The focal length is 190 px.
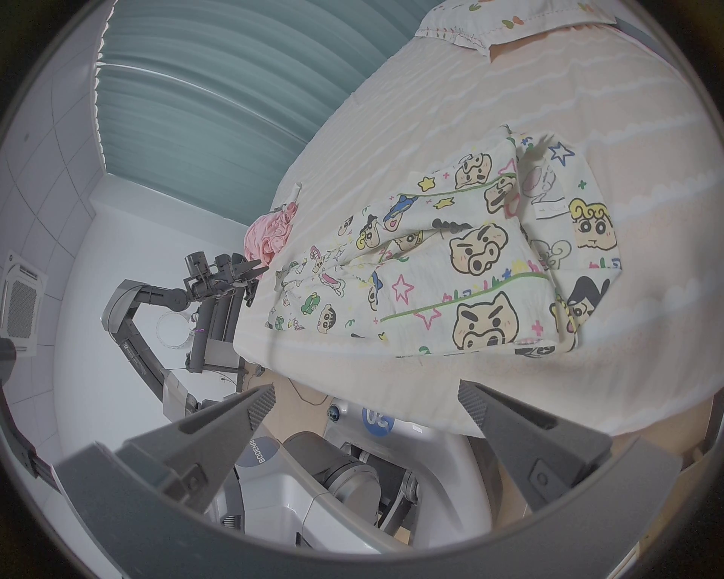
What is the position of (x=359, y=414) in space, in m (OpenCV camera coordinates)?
(-0.004, 0.291, 0.414)

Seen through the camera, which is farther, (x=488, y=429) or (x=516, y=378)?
(x=516, y=378)

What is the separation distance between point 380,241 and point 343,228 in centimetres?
13.0

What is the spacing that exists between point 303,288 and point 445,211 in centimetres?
29.4

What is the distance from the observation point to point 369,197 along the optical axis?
0.331m

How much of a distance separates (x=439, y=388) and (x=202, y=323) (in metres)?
2.714

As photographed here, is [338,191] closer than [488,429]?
No

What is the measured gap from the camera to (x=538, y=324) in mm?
85

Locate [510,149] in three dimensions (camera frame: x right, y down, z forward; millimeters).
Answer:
(128, -122, 119)

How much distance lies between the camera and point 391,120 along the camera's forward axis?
362mm

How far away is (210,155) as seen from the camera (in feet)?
4.572

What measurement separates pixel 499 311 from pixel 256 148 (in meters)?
2.135

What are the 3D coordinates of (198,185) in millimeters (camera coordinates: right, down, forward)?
(-1915, -1239, 1708)

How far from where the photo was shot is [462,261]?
138 mm

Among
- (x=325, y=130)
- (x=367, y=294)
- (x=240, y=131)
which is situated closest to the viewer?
(x=367, y=294)

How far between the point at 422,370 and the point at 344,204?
1.156 ft

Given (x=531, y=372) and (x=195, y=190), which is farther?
(x=195, y=190)

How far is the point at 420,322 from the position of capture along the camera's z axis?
15.7 centimetres

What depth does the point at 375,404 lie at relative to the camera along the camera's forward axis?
207 millimetres

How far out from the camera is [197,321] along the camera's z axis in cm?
194.2

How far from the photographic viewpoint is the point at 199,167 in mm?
1483

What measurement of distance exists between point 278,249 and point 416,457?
0.768 m

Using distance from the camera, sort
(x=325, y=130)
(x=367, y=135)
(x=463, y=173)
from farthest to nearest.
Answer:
(x=325, y=130) > (x=367, y=135) > (x=463, y=173)
